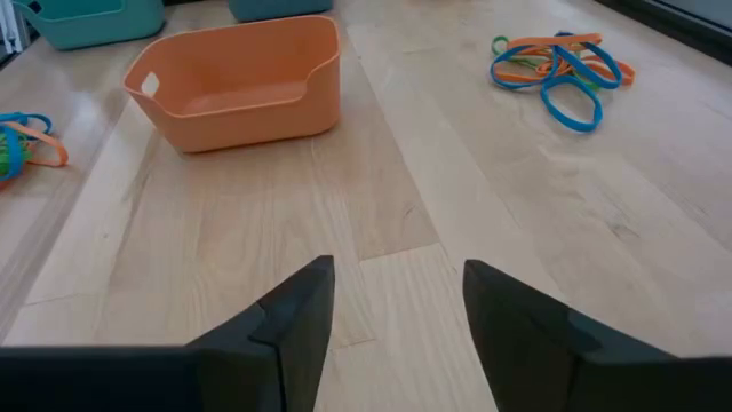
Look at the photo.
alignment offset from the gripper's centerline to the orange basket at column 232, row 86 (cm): left: 13.4, then up: 4.2
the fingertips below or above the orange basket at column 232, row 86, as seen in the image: below
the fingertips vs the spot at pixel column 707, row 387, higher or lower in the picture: higher
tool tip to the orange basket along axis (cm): 26.1
